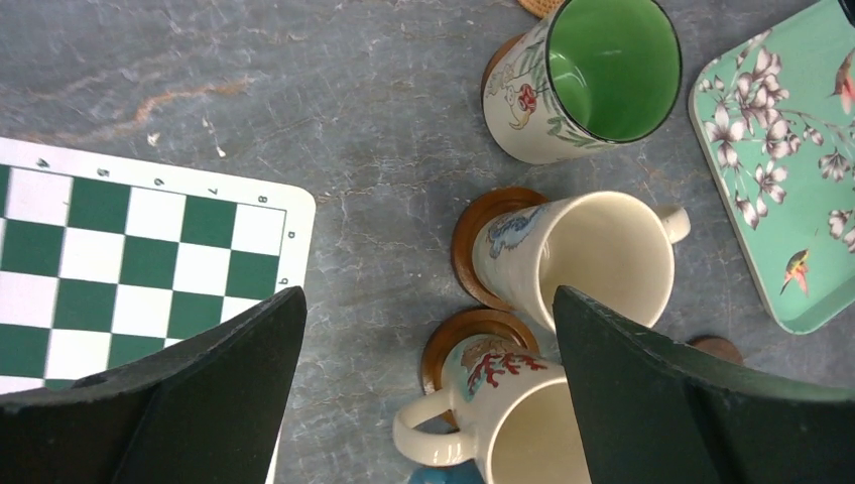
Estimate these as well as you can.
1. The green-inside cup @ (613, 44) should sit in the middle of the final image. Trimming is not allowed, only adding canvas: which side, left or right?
right
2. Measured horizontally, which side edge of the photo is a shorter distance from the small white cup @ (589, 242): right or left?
right
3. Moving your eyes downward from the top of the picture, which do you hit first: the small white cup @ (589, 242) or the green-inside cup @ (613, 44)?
the green-inside cup
